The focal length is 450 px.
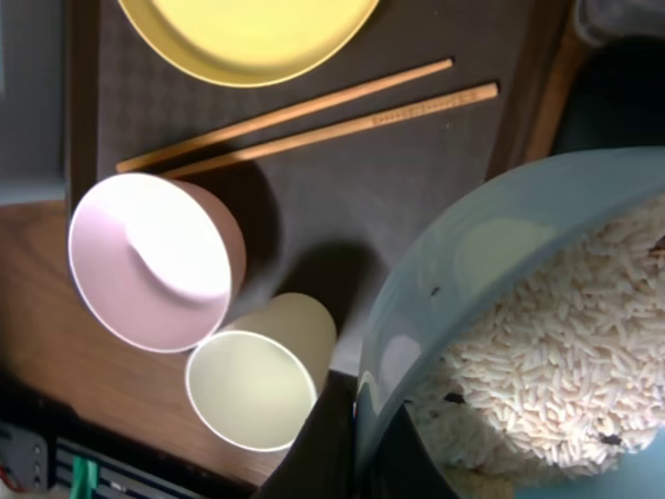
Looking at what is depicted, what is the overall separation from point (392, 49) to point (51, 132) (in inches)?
9.33

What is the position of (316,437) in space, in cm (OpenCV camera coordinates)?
(-0.2, 3.0, 7.1)

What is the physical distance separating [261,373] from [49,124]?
0.729 feet

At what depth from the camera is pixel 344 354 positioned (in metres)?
0.32

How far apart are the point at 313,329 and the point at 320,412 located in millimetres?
200

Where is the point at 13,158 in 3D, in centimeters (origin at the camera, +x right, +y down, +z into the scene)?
(-20.5, -5.8, 29.7)

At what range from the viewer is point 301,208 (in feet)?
0.99

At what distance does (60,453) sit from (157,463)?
0.299 feet

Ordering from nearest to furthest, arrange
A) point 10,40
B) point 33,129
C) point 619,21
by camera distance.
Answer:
point 619,21 < point 10,40 < point 33,129

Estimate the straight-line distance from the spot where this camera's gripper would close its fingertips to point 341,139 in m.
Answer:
0.21

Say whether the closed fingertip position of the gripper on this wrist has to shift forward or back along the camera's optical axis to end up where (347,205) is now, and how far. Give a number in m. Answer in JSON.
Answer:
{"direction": "forward", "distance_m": 0.198}

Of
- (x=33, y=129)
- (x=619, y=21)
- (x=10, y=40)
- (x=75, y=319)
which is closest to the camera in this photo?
(x=619, y=21)

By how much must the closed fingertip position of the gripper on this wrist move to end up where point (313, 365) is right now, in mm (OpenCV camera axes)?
(-14, 29, 155)

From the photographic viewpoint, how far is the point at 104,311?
317 mm

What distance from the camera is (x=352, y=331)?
31.5 cm

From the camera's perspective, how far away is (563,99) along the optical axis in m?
0.24

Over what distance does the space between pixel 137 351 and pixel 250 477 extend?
0.466 feet

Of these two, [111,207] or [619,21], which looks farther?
[111,207]

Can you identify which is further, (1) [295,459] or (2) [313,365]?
(2) [313,365]

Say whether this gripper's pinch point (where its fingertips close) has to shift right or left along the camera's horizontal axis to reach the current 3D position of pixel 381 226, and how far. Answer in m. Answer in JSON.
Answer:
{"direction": "right", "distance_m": 0.028}

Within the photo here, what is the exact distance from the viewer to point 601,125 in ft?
0.79

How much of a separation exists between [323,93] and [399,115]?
50 mm

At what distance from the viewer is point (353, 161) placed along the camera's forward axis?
0.28 metres

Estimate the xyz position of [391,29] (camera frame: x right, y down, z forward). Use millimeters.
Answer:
(34, -127, 257)

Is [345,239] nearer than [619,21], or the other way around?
[619,21]

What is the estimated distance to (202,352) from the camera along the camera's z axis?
9.96 inches

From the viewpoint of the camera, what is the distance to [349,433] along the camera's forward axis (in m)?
0.07
